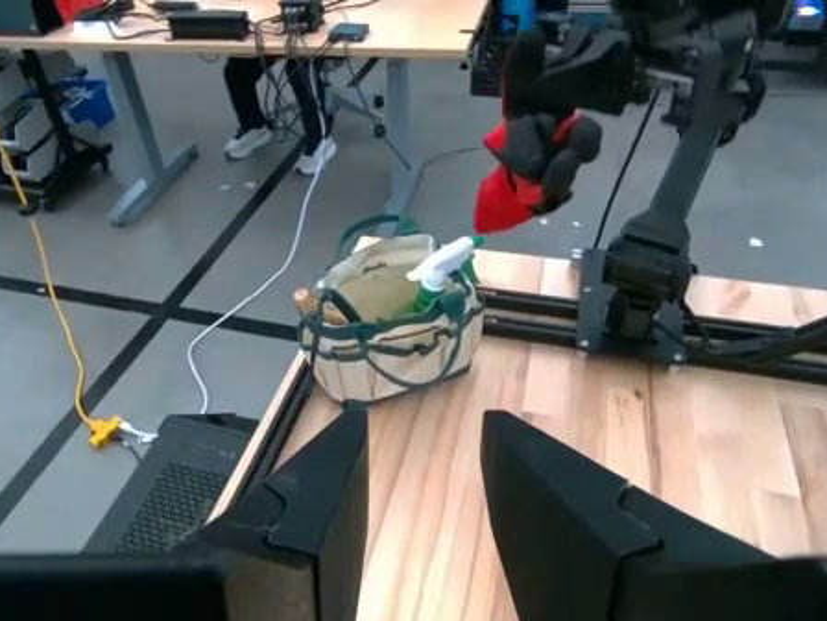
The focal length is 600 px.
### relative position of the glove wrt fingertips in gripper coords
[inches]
4.4 right, 1.6 up, 14.2 forward

